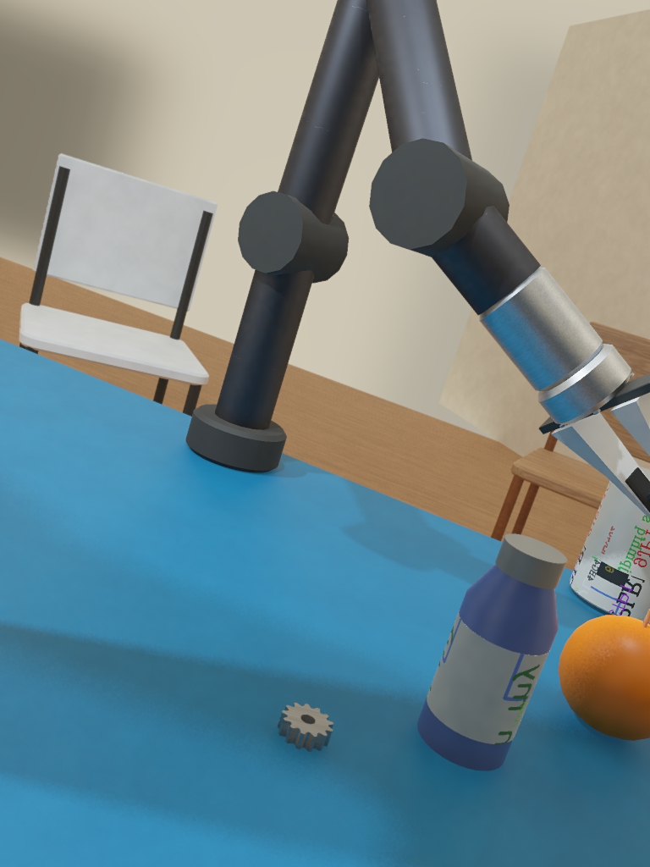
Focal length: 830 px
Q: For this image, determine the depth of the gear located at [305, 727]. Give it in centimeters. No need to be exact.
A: 36 cm
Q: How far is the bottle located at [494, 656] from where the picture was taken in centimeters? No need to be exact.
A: 37 cm
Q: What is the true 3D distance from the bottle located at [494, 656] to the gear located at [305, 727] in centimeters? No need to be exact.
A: 9 cm
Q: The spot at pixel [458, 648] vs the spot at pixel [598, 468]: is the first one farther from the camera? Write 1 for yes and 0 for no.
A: 0
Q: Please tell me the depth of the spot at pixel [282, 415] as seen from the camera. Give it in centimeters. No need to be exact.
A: 391 cm
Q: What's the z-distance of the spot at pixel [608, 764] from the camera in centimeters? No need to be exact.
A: 43 cm
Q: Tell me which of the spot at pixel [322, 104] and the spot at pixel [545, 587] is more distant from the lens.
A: the spot at pixel [322, 104]
